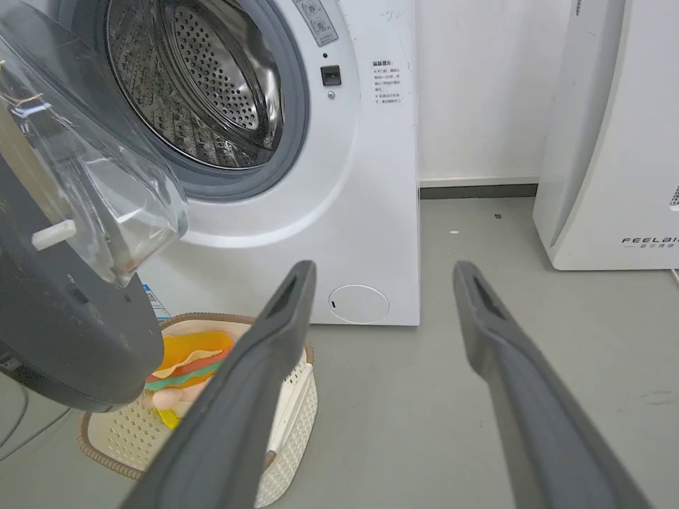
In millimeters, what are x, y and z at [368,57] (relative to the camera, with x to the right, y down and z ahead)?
(31, -216, 377)

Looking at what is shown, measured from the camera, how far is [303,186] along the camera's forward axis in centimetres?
52.3

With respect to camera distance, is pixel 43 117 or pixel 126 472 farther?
pixel 126 472

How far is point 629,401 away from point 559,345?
13.4cm

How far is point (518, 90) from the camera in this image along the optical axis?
804 mm

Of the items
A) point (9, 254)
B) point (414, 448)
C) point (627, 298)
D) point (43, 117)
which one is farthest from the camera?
point (627, 298)

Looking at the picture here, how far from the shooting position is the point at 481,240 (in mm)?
868

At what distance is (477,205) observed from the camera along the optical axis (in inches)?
39.00

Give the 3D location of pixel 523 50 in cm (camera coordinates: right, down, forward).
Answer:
(42.3, -47.2, 75.1)

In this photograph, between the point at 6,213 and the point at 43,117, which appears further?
the point at 43,117

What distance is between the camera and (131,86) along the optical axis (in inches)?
19.85

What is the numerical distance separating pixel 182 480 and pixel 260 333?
0.034 metres

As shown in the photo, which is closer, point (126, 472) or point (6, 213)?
point (6, 213)

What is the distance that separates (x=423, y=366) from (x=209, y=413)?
0.617 meters

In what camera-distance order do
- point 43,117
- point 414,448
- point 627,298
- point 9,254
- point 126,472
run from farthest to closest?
point 627,298 > point 414,448 > point 126,472 > point 43,117 > point 9,254

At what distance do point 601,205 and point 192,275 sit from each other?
77.0 cm

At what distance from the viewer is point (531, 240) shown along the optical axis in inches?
32.79

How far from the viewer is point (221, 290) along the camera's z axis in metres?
0.689

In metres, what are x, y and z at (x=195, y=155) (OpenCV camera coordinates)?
(-0.218, -0.151, 0.552)

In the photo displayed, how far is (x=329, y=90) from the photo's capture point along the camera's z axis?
427mm

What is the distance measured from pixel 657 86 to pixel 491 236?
1.548 feet

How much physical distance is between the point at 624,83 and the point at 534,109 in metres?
0.387

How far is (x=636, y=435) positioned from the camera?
465 millimetres
